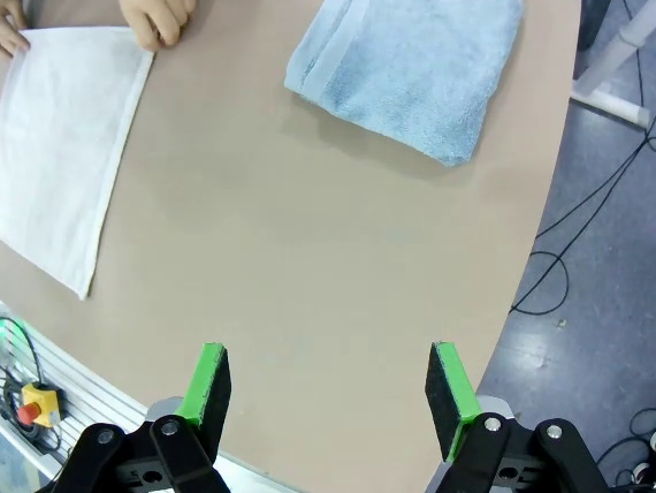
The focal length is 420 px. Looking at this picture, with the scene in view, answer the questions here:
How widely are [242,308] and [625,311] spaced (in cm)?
123.0

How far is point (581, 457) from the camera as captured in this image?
0.079m

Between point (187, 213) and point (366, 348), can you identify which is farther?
point (187, 213)

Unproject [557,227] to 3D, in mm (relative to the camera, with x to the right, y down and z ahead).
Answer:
(695, -60, 1132)

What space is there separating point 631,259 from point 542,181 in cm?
105.2

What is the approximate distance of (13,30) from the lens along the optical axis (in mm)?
480

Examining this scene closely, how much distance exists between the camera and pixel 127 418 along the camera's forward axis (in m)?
0.659

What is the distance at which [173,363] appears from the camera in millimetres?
452

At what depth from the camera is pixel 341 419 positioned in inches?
15.76

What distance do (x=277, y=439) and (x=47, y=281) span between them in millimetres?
399

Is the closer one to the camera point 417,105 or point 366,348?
point 417,105

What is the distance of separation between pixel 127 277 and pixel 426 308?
0.346 m

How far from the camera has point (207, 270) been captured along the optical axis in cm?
43.2

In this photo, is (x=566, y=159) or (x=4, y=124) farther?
(x=566, y=159)

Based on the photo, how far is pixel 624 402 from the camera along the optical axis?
3.530 ft

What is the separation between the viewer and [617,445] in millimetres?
1079

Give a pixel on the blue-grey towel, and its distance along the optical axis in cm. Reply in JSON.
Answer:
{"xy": [412, 54], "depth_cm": 34.1}

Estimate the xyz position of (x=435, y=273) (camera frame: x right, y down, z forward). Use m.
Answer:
(0.098, 0.024, 0.369)
